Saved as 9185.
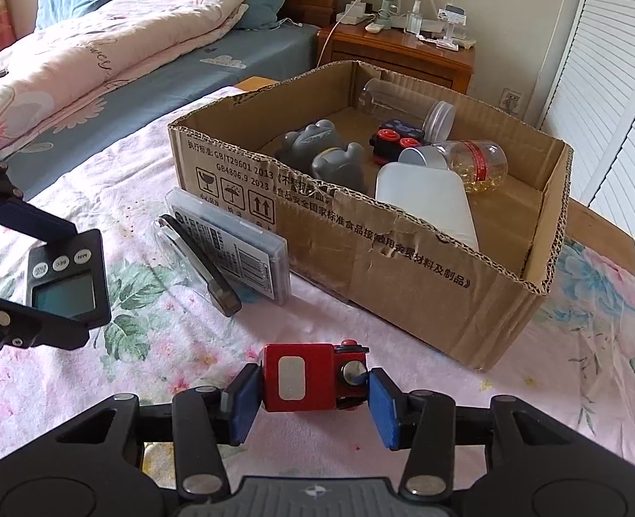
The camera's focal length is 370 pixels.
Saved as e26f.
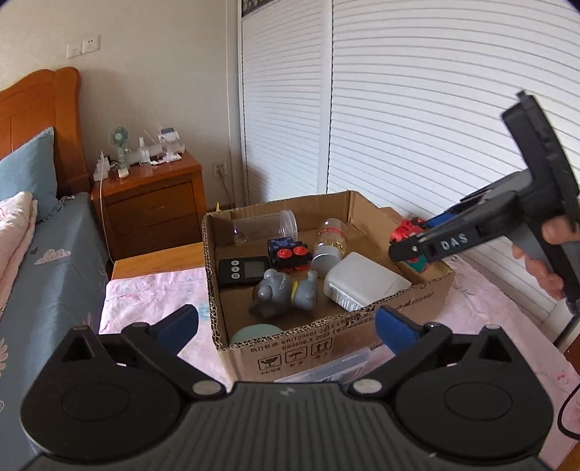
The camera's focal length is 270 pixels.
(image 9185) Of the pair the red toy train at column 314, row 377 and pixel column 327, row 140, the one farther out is pixel column 327, row 140.
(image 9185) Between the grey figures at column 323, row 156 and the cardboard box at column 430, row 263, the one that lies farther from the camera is the grey figures.
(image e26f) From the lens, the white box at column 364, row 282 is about 28.7 centimetres away.
